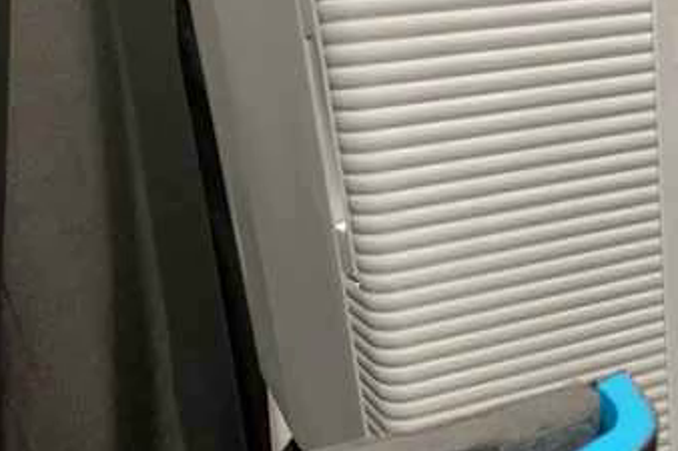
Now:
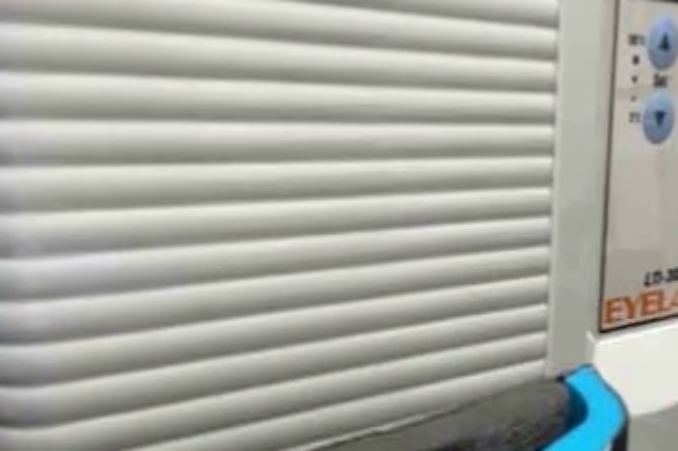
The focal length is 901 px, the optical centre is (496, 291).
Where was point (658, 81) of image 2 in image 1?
out of view
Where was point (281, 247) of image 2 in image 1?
[470, 15]
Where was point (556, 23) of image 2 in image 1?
out of view
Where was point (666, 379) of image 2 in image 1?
out of view
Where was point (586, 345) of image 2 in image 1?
out of view
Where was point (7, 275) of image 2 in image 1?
[332, 32]
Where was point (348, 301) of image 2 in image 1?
[513, 49]
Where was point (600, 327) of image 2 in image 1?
out of view
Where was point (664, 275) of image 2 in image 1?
out of view
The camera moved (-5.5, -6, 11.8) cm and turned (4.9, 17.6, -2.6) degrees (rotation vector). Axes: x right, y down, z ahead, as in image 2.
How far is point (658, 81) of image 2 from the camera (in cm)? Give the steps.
Match in image 1: out of view, so can't triangulate
Estimated depth ~ 23.3 cm
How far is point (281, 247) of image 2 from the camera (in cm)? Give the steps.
Match in image 1: (470, 15)
Lens distortion: small
Without the rotation = (470, 15) rotated by (-4.9, -17.6, 2.6) degrees = (197, 78)
Parallax in y = 78 - 247 = -169 px
Pixels from centre = 78 - 291 = -213 px
Depth = (focal length * move down - pixels from centre * move ahead) / parallax = (901 * (-6) - (-213) * 11.8) / (-169) = (-5406 - (-2513.4)) / (-169) = -2892.6 / (-169) = 17.1 cm
